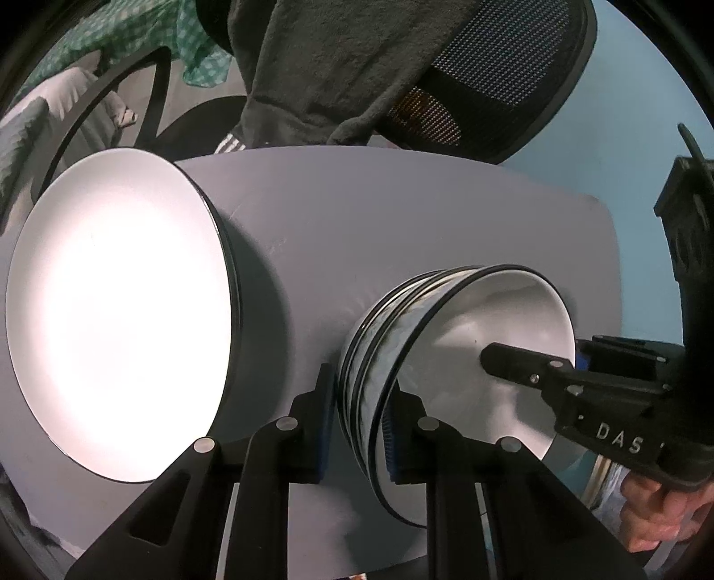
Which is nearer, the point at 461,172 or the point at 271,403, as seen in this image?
the point at 271,403

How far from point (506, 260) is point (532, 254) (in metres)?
0.038

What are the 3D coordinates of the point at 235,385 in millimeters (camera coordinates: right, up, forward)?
(-74, -51, 150)

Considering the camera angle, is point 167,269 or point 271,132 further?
point 271,132

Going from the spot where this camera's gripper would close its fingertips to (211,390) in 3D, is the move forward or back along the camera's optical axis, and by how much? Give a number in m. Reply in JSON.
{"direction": "back", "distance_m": 0.020}

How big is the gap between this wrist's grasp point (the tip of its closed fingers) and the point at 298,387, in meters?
0.049

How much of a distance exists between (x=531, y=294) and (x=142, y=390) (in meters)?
0.218

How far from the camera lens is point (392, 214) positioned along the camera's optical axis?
172 millimetres

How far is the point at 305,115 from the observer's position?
0.316m

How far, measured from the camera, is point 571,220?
0.752 ft

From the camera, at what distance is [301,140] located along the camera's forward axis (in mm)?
341

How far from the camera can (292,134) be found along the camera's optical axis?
33.7 cm

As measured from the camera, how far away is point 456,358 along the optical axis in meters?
0.144

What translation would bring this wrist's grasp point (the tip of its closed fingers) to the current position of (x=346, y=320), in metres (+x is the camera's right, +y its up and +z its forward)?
(-0.006, 0.023, 0.035)

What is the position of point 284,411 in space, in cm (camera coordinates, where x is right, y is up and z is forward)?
(-4.5, -6.9, 15.7)

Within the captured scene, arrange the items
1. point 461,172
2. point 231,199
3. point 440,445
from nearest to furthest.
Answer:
1. point 440,445
2. point 231,199
3. point 461,172

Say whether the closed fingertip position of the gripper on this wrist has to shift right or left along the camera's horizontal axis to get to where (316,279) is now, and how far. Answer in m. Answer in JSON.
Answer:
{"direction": "left", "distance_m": 0.023}

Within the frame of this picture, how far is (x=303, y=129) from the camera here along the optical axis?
333mm

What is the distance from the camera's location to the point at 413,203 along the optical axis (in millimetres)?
176

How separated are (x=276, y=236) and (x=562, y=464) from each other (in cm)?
43.1

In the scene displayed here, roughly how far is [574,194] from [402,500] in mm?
354

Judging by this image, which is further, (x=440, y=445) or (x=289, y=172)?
(x=289, y=172)

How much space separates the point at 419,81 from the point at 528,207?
192 millimetres

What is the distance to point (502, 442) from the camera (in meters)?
0.063

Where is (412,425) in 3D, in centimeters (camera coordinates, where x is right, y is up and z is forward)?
(1.8, -3.9, 7.9)

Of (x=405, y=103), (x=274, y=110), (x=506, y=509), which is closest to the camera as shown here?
(x=506, y=509)

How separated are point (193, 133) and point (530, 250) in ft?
1.567
